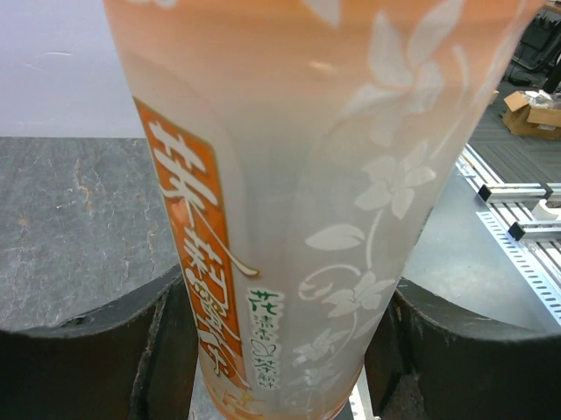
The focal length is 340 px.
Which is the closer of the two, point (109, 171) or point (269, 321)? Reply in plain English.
The closer one is point (269, 321).
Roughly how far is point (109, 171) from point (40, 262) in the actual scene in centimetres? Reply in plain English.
About 23.5 cm apart.
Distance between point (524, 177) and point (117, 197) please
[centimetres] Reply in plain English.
~246.8 cm
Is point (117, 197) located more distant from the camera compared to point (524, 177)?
no
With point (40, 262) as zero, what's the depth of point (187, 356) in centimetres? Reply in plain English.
Close to -40.9 cm.
